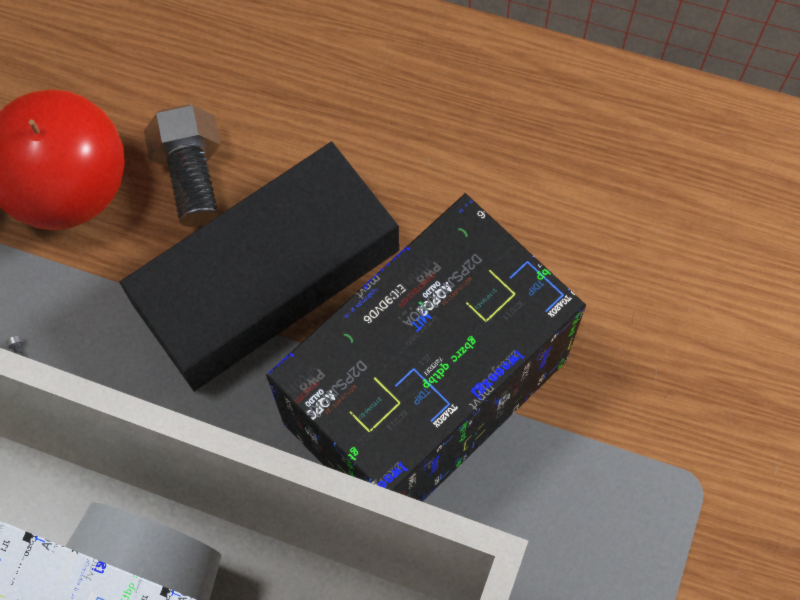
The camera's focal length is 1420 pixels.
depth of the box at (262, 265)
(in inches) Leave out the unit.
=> 26.1
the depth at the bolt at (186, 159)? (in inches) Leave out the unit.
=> 27.4
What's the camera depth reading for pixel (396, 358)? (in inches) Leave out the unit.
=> 23.4
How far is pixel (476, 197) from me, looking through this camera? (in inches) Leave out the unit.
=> 28.1
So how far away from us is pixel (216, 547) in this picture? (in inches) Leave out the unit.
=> 25.7
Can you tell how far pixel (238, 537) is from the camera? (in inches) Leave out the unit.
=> 25.8
